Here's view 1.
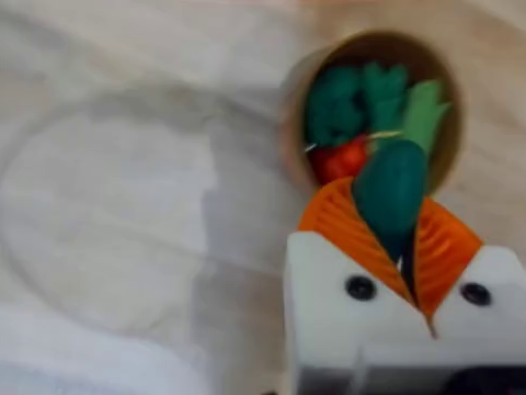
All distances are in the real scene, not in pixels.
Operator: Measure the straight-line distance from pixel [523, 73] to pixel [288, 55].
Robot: 27.6 centimeters
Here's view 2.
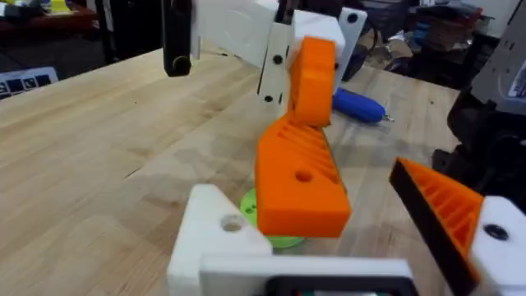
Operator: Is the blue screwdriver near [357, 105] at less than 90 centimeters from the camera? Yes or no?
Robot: yes
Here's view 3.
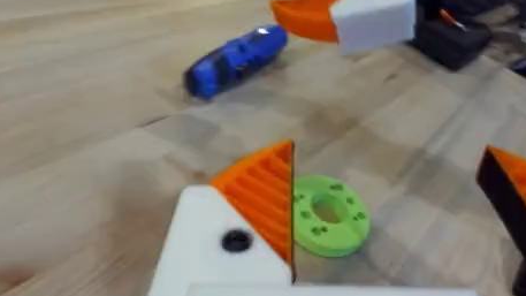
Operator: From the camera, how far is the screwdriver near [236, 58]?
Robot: 51.7 centimeters
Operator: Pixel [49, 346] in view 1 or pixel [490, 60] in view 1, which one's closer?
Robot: pixel [49, 346] in view 1
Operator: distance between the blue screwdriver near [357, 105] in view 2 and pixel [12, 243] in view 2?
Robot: 55.8 centimeters
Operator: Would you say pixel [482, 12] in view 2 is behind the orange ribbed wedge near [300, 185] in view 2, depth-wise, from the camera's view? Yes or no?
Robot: yes
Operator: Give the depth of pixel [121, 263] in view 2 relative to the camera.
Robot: 30.0 centimeters
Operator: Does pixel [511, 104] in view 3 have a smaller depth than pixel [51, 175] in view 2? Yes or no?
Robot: no
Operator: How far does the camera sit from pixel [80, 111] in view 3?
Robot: 43.6 centimeters
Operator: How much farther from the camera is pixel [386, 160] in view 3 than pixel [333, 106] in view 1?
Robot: 18.6 centimeters
